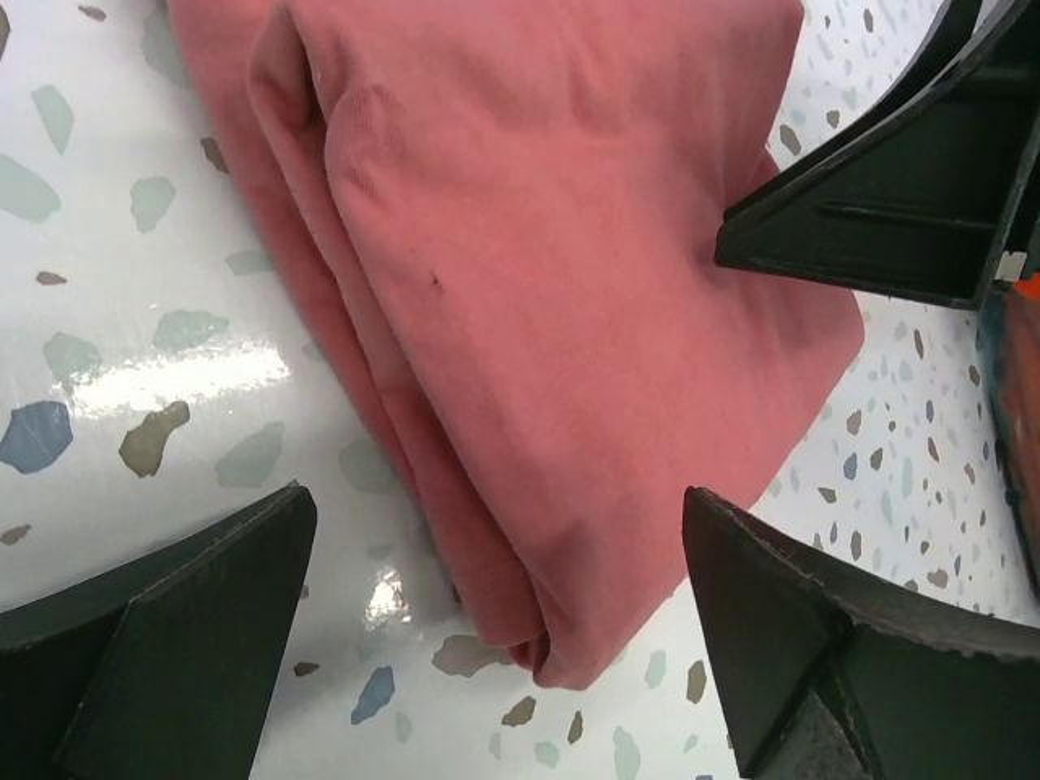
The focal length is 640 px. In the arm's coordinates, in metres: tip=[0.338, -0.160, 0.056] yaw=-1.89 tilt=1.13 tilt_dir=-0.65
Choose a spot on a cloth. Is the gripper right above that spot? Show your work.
Cloth: pixel (485, 186)
Spot straight below the gripper: (448, 501)
Offset right in the picture: about -0.003 m
Offset up in the picture: about 0.079 m
Picture right, in the arm's axes = (cos(yaw), sin(yaw)) = (cos(-1.89), sin(-1.89)) = (-0.314, -0.949)
Picture up, in the arm's axes = (-sin(yaw), cos(yaw)) = (0.949, -0.314)
Move = offset right * picture right + offset up * picture up = -0.003 * (-0.314, -0.949) + 0.079 * (0.949, -0.314) = (0.076, -0.022) m
Goal = tip + move = (0.338, -0.160) + (0.076, -0.022) = (0.414, -0.182) m
Length of the move = sqrt(0.076^2 + (-0.022)^2) = 0.079 m
Lined up (within 0.02 m)? 0.079 >= 0.02, so no
